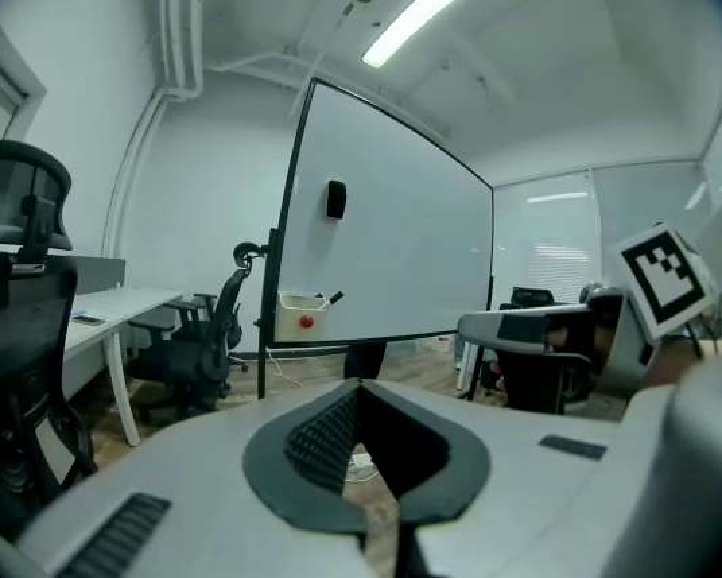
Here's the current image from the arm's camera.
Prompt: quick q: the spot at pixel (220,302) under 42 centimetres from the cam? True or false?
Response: false

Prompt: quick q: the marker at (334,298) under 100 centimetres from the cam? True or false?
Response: true

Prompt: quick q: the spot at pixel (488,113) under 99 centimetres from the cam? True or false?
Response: false

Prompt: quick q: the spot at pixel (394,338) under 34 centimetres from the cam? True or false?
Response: false

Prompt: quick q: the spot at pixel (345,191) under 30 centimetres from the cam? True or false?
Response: false

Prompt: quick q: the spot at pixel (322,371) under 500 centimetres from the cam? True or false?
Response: true

